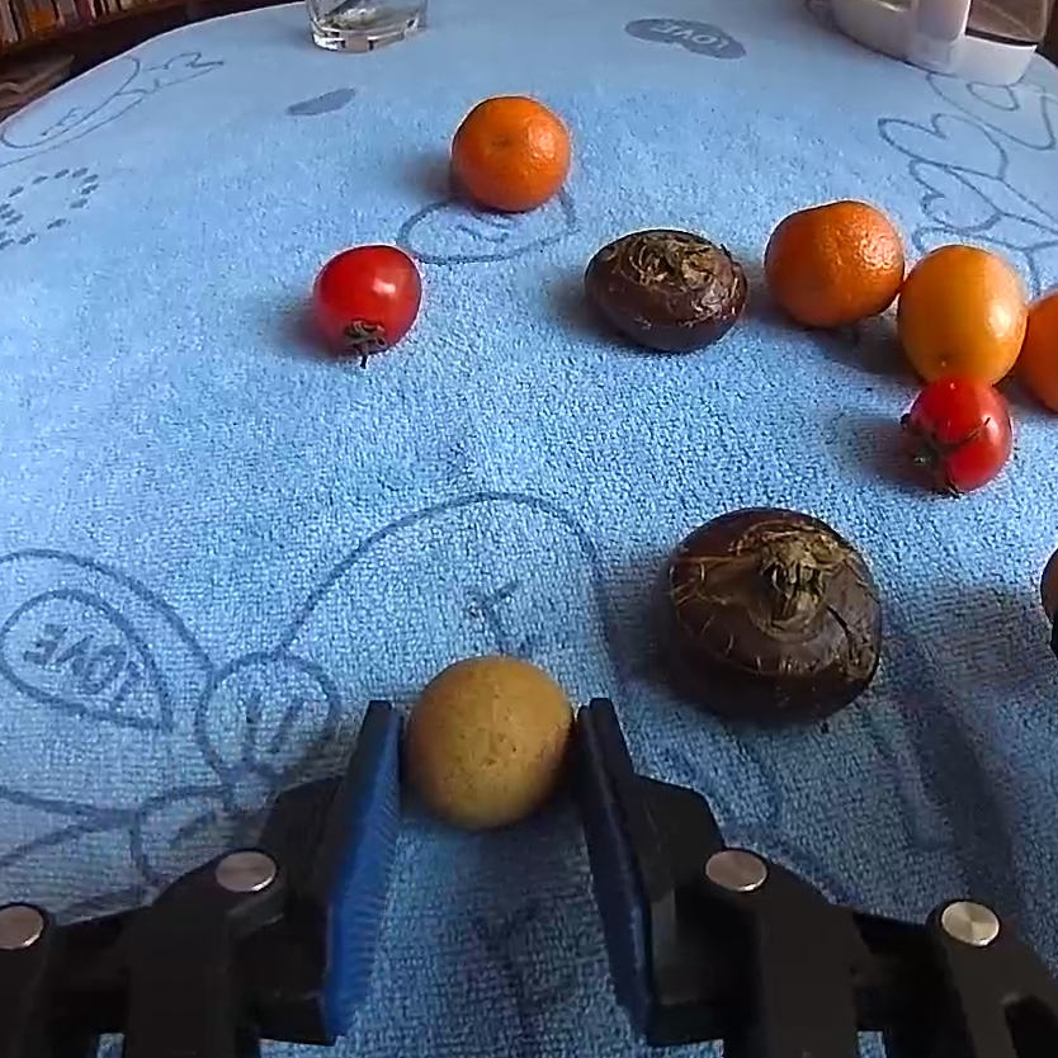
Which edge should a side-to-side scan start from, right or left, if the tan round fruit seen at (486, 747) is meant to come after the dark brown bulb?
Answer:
Right
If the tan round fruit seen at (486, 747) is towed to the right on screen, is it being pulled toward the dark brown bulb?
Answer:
Yes
